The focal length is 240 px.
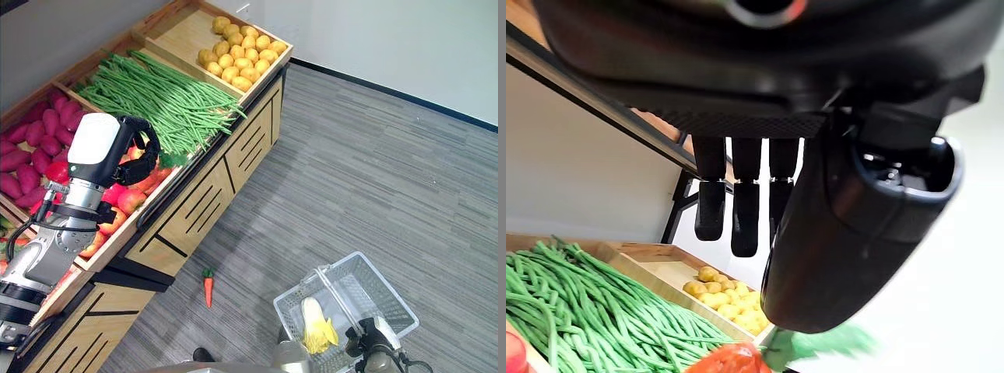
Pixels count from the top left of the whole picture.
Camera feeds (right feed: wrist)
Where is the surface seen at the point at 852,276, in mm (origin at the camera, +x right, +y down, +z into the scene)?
(25, 24, 70)

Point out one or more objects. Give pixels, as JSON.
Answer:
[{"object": "tomato", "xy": [732, 360]}]

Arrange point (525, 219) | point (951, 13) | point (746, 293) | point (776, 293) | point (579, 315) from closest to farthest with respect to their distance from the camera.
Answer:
point (951, 13) → point (776, 293) → point (579, 315) → point (525, 219) → point (746, 293)

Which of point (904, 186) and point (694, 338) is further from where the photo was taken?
point (694, 338)

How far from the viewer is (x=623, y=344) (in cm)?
38.0

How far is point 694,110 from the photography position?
2.36 inches

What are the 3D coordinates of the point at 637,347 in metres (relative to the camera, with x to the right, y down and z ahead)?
(-0.215, 0.248, 0.389)

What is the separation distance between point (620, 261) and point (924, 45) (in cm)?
83.7

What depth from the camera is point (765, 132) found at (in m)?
0.086

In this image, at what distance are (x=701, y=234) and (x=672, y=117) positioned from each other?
3.43 inches

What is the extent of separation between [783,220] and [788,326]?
0.047 m

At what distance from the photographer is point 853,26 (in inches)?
1.56

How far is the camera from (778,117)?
6.7 cm

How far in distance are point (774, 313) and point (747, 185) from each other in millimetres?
88

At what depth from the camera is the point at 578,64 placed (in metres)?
0.049

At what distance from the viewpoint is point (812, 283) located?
76 millimetres

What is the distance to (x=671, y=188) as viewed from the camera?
1.137m

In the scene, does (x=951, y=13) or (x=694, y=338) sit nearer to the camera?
(x=951, y=13)
